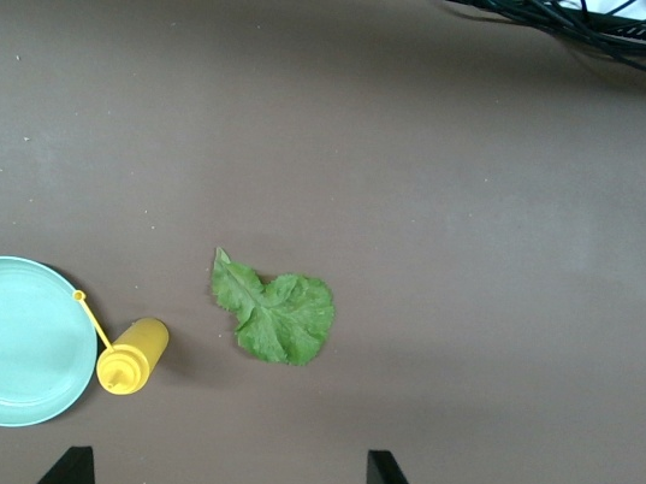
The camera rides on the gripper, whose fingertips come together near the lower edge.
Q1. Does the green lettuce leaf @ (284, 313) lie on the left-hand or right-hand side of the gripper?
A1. right

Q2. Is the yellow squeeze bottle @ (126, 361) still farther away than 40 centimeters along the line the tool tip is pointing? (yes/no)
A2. No

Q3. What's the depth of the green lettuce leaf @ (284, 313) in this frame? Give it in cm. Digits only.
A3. 56

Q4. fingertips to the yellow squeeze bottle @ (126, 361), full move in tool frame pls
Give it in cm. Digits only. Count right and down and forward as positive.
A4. -11, 3, 25

